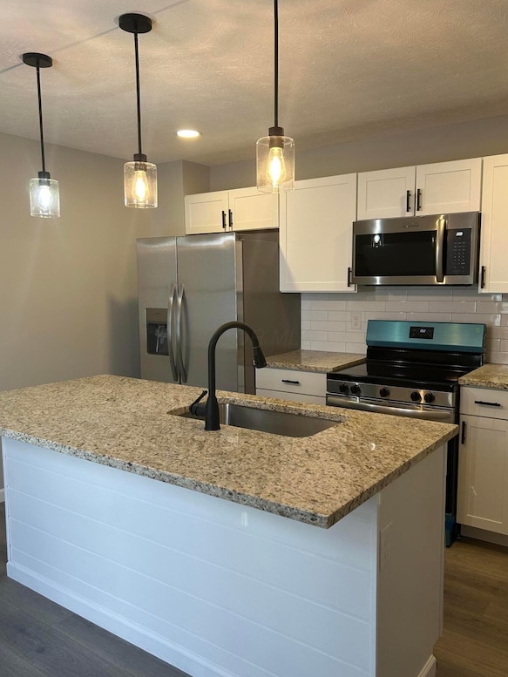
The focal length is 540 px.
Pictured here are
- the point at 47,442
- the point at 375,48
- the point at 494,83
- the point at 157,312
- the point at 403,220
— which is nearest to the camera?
the point at 47,442

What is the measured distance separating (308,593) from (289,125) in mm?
2747

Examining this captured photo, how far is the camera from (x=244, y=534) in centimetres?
178

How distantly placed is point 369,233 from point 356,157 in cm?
71

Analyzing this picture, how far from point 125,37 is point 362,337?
248 cm

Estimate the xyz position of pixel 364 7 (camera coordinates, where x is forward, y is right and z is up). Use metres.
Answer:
(1.90, 0.39, 1.17)

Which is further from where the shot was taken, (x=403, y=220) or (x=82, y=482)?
(x=403, y=220)

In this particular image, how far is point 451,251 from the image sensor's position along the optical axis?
3139 mm

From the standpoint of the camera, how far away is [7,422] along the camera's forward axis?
81.2 inches

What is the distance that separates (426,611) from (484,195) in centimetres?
220

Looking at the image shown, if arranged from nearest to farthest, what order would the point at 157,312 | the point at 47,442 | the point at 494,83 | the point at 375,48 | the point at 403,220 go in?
the point at 47,442 < the point at 375,48 < the point at 494,83 < the point at 403,220 < the point at 157,312

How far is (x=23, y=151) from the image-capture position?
3.63 meters

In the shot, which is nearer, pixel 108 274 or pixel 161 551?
pixel 161 551

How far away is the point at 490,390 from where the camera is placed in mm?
2825

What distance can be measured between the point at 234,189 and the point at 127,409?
239 cm

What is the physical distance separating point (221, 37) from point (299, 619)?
7.00ft

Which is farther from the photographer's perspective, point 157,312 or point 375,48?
point 157,312

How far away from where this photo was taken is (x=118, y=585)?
220cm

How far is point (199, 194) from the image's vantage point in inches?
166

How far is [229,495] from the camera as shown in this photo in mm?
1373

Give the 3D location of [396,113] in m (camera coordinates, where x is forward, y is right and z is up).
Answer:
(3.15, 0.84, 1.31)

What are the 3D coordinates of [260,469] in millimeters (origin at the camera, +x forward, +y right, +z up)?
(1524, 17, -368)

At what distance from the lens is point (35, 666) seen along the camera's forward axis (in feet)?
6.87
